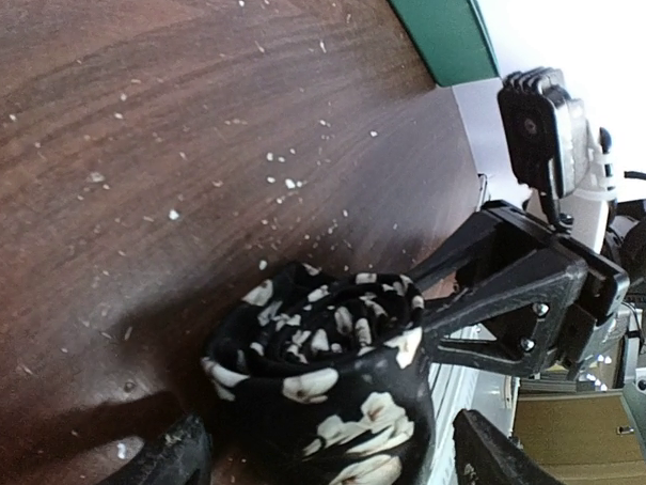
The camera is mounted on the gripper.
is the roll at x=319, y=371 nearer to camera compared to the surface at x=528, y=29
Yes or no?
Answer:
Yes
